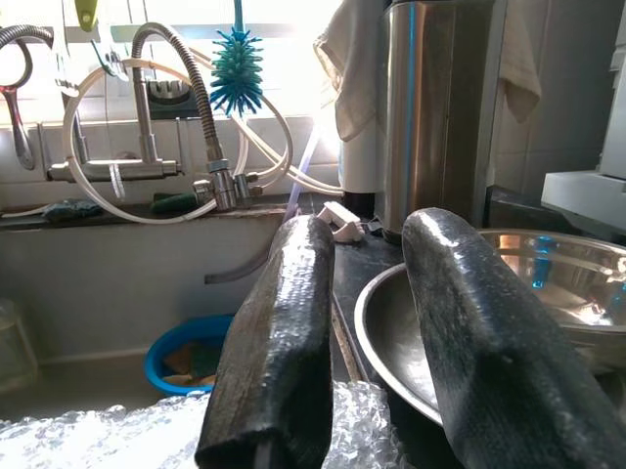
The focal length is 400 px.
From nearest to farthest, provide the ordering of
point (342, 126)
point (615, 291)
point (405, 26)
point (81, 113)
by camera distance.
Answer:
1. point (615, 291)
2. point (405, 26)
3. point (342, 126)
4. point (81, 113)

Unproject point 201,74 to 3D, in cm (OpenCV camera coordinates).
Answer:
(-11.8, -16.6, 41.9)

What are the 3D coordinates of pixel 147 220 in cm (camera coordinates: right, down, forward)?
(-22.9, -1.3, 54.5)

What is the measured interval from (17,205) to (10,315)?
168 millimetres

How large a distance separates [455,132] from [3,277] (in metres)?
0.631

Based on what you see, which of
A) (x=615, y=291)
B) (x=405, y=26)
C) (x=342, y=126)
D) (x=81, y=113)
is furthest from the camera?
(x=81, y=113)

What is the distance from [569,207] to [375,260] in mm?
351

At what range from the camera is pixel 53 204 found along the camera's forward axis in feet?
1.850

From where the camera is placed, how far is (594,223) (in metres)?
0.486

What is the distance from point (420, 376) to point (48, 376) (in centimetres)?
60.5

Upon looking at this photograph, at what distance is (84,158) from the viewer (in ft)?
1.790

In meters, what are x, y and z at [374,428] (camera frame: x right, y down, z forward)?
(0.026, 0.083, 0.162)

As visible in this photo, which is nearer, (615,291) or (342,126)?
(615,291)

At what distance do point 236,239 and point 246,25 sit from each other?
1.041 ft

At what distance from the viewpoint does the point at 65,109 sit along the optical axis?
521 millimetres

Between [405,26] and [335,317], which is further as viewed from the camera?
[405,26]

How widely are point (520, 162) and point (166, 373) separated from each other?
0.641 meters

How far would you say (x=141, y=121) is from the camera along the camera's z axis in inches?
21.20

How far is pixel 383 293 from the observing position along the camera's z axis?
10.24 inches

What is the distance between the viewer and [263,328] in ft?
0.197

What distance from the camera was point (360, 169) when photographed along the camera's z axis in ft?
1.614

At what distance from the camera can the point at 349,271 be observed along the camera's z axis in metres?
0.358
